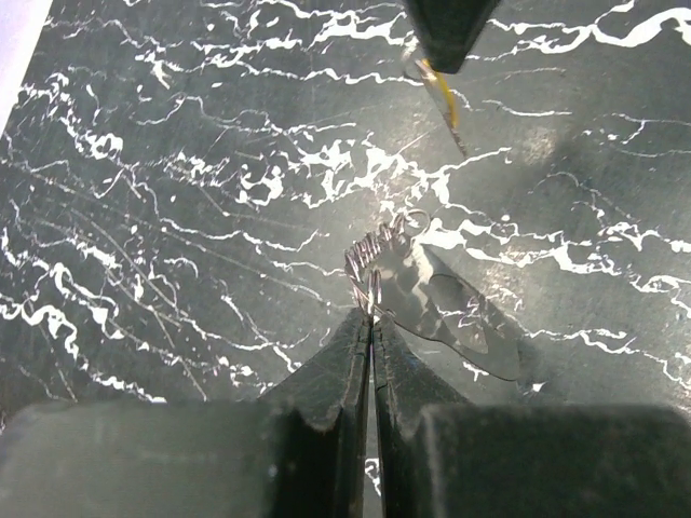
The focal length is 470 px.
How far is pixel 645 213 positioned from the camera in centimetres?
23.8

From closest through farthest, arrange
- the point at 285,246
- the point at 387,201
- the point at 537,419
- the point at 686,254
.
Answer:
the point at 537,419, the point at 686,254, the point at 387,201, the point at 285,246

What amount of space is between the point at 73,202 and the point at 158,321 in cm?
16.9

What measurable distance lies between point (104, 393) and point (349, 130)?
0.296m

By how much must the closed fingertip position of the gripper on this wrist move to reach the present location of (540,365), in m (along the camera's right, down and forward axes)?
(0.100, 0.040, 0.101)

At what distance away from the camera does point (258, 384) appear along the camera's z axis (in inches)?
13.06

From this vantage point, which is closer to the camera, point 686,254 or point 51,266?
point 686,254

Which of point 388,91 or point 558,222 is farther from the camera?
point 388,91

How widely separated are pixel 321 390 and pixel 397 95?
27.6 centimetres

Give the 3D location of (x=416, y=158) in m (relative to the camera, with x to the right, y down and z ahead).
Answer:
(0.047, -0.066, 0.305)

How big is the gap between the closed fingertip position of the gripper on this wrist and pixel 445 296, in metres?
0.141

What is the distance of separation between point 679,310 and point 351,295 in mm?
187

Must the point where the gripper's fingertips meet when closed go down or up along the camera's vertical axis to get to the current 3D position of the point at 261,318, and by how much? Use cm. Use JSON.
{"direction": "down", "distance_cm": 2.4}

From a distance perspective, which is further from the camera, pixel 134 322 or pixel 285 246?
pixel 134 322

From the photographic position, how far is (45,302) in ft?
1.497

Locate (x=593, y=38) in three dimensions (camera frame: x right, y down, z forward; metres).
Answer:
(0.147, -0.131, 0.265)

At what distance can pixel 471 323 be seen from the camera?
27.0cm

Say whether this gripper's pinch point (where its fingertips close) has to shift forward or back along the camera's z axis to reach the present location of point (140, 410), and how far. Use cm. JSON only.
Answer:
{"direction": "back", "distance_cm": 11.5}

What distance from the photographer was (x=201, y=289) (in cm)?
37.0

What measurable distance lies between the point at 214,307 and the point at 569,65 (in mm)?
293

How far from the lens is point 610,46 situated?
0.260 m

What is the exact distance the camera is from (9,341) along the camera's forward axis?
18.57 inches

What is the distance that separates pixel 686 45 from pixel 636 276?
5.16 inches

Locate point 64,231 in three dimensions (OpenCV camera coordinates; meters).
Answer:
(-0.267, -0.026, 0.462)

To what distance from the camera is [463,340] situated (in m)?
0.271

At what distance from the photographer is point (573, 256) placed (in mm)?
251

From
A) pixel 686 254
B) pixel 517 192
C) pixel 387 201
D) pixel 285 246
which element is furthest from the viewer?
pixel 285 246
